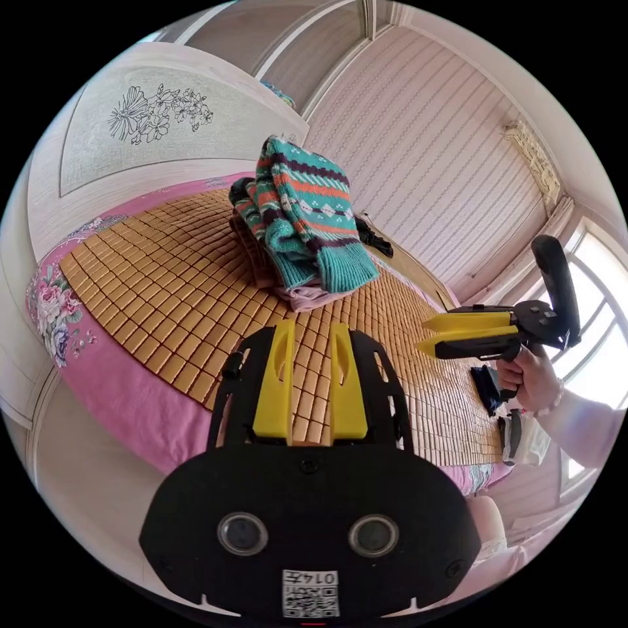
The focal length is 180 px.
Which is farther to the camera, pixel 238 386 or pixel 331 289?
pixel 331 289

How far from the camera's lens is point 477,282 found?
157.6 cm

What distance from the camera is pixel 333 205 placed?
0.319 m

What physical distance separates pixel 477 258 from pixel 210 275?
2.259 metres

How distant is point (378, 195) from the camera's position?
134.7 centimetres

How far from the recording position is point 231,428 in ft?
0.194

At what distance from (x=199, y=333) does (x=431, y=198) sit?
1895mm

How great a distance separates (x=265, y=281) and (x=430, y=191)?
69.10 inches

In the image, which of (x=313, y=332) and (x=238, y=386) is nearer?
(x=238, y=386)

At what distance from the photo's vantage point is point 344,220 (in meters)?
0.346

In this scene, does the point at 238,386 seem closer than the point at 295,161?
Yes

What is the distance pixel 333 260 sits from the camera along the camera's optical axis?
262mm

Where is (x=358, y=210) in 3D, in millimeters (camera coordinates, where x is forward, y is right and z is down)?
(1478, 381, -997)

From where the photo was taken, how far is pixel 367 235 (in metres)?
0.908

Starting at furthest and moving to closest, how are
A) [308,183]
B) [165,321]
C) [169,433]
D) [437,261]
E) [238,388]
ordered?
[437,261]
[308,183]
[165,321]
[169,433]
[238,388]

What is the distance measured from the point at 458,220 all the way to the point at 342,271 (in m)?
1.840

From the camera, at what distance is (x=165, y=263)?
0.252 metres

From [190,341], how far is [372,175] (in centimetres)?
174.7

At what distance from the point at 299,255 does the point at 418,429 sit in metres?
0.395

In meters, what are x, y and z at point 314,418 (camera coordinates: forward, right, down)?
(0.229, -0.003, 0.132)

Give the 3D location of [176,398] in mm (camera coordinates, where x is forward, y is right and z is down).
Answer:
(162, -161, 89)

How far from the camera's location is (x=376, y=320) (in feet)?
1.523

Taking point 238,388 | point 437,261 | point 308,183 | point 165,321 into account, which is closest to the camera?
point 238,388
